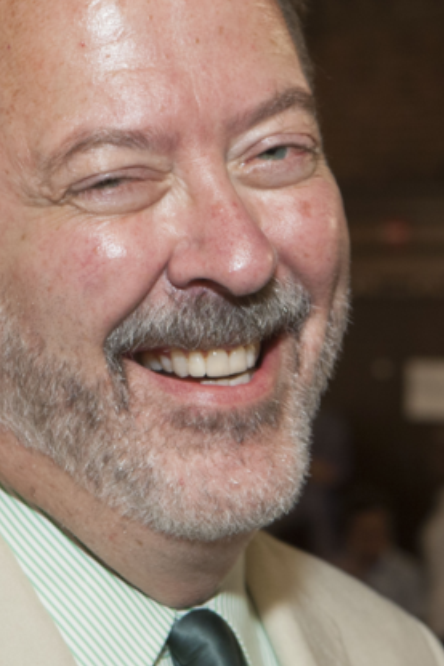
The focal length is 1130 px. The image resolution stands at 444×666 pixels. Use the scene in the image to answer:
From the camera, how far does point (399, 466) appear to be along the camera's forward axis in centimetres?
633

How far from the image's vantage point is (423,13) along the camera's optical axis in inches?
238

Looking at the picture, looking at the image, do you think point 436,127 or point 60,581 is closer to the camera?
point 60,581

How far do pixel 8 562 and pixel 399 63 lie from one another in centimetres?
541

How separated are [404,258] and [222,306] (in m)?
5.19

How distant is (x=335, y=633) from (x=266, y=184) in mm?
643

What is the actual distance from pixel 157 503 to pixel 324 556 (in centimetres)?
434

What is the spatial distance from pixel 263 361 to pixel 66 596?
1.05 feet

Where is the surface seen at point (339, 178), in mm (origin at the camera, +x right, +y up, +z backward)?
(644, 852, -6213)

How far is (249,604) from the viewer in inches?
56.9

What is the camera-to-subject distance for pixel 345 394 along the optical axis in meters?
6.44

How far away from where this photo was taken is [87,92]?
1.08 metres

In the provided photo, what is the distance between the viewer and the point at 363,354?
642 centimetres

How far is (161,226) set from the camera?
3.63 feet

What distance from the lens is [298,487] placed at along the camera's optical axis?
1.19m

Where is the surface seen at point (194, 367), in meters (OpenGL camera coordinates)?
(-0.03, -0.04, -1.16)

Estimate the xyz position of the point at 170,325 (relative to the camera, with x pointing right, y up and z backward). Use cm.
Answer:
(-5, 1, -111)

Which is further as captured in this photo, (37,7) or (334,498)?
(334,498)

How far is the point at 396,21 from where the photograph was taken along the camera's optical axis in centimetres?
611

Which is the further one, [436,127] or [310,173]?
[436,127]

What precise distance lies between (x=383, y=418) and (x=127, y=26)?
5.43m
